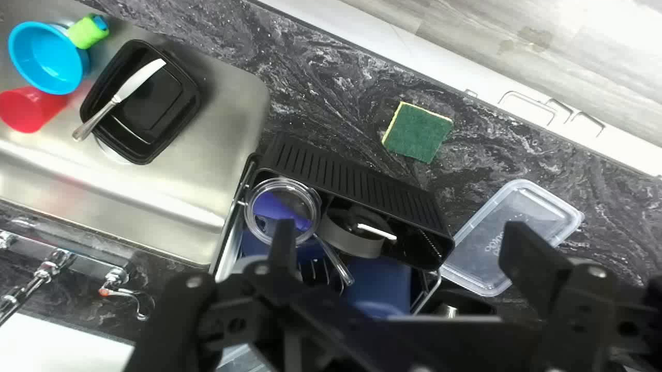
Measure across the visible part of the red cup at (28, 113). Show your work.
Physical span ≈ 8.2 cm
Edge pixels: (24, 132), (36, 88)
Apparent span = √((36 − 24)² + (132 − 88)²) = 46 px
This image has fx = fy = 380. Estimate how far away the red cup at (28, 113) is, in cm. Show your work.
Depth = focal length × physical span / apparent span = 380 × 8.2 / 46 = 67.7 cm
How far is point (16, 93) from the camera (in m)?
0.656
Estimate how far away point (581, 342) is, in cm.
7.9
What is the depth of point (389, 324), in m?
0.084
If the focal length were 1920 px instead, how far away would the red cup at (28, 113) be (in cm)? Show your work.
Depth = focal length × physical span / apparent span = 1920 × 8.2 / 46 = 342.3 cm
